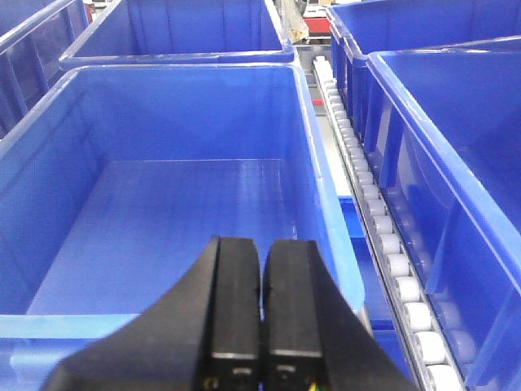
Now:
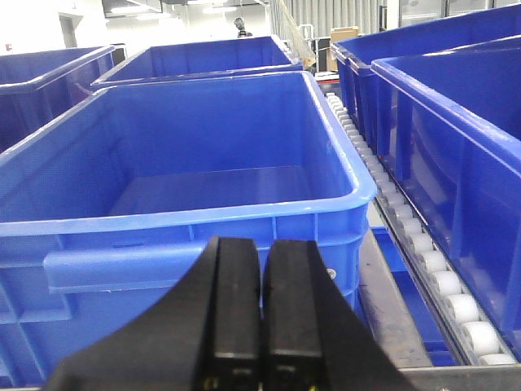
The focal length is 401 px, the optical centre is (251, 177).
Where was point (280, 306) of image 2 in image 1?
on the gripper
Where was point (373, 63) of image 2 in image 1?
[369, 57]
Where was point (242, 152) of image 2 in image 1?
[224, 143]
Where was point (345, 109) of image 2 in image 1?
[335, 81]
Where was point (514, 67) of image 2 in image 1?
[513, 72]
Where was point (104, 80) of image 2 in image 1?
[74, 54]
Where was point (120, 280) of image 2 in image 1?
hidden
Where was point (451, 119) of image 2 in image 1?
[445, 170]
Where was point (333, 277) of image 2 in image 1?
hidden
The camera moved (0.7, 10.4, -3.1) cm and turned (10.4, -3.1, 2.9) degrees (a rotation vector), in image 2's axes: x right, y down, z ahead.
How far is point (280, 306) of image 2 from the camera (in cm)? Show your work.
In image 1: it moves with the camera, so can't triangulate
Estimated depth: about 8.6 cm
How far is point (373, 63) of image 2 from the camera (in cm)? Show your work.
In image 1: (369, 57)
Lens distortion: small
Without the rotation = (369, 57) rotated by (-10.4, 3.1, -2.9) degrees = (384, 126)
Shift in y = 126 - 63 = 63 px
Pixels from centre = 126 - 177 = -51 px
Depth = (focal length * move down - pixels from centre * move ahead) / shift = (401 * 10.4 - (-51) * (-3.1)) / 63 = (4170.4 - 158.1) / 63 = 4012.3 / 63 = 63.7 cm
